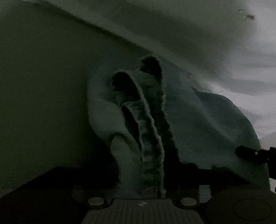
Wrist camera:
<question>how far the white carrot-print garment at (205, 18) from the dull green table at (26, 91)
1: 34.0 centimetres 2: 19.5 centimetres 3: 59.4 centimetres</question>
<answer>1</answer>
<question>Does the dull green table at (26, 91) appear deeper in the image than the white carrot-print garment at (205, 18)?
1: Yes 2: No</question>
<answer>2</answer>
<question>How far away from the viewer does point (37, 171) sit?
1: 24.4 centimetres 2: 13.5 centimetres</question>
<answer>2</answer>
<question>Okay, point (31, 76) versus point (246, 41): which one's closer to the camera?
1: point (31, 76) 2: point (246, 41)</question>
<answer>1</answer>
<question>Compute the depth of point (53, 139) in camera coordinates.
1: 9.2 centimetres 2: 16.3 centimetres</question>
<answer>2</answer>
<question>How far into the scene is point (198, 9), counting from the camera?
1: 120.4 centimetres 2: 71.4 centimetres 3: 42.4 centimetres 4: 25.1 centimetres</question>
<answer>4</answer>
